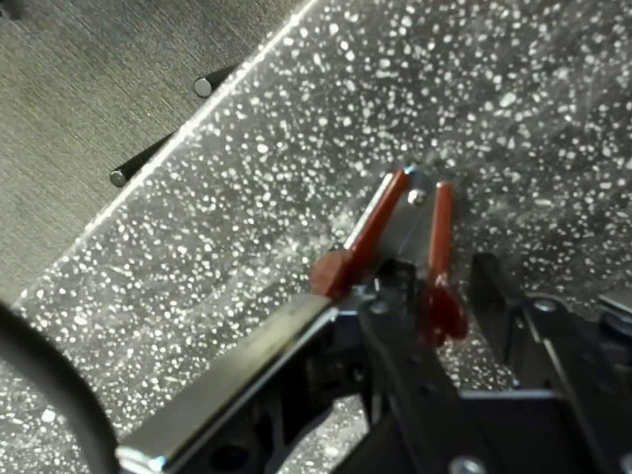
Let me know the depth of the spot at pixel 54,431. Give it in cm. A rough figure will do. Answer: 22
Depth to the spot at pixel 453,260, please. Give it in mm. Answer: 175
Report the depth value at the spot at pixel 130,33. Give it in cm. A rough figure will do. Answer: 99
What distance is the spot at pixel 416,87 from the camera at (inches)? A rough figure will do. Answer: 6
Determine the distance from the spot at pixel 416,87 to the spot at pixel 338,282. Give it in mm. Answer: 67
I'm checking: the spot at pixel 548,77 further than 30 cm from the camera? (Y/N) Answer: N.
